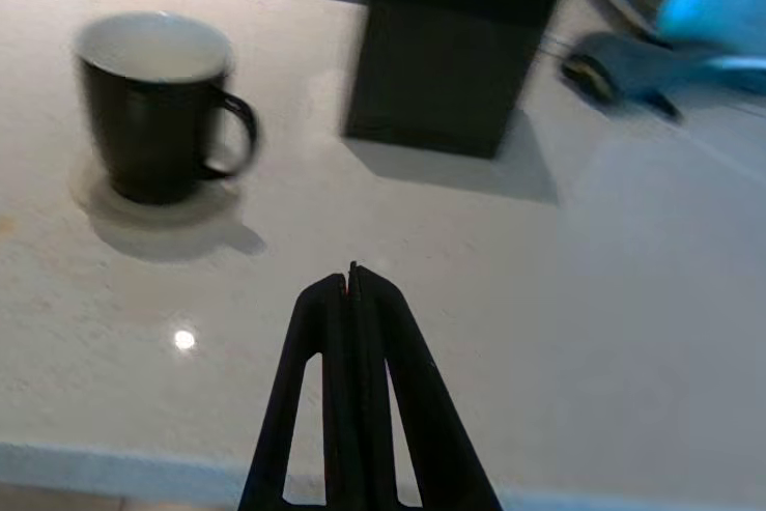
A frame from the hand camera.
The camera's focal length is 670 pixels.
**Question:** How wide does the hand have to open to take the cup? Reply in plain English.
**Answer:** Close to 8.0 cm.

